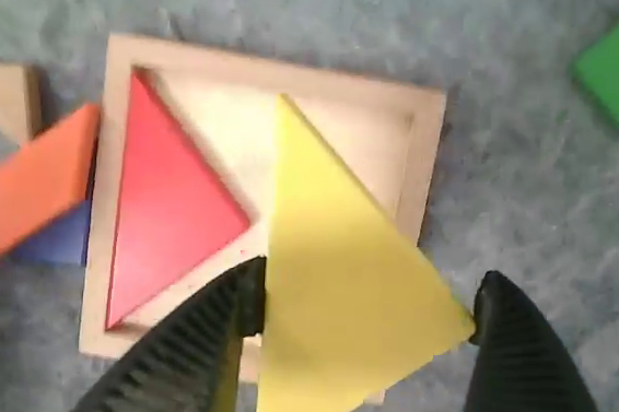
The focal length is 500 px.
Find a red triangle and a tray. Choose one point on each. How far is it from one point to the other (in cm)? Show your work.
Red triangle: at (165, 207), depth ~ 19.3 cm
Tray: at (425, 149), depth ~ 18.4 cm
Offset across the image ~ 10.1 cm
Depth offset = 19.3 - 18.4 = 0.9 cm
Straight-line distance = sqrt(offset across the image**2 + depth offset**2) = sqrt(10.1**2 + 0.9**2) = 10.1 cm
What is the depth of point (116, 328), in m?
0.203
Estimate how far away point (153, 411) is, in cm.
8.0
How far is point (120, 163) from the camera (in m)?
0.192
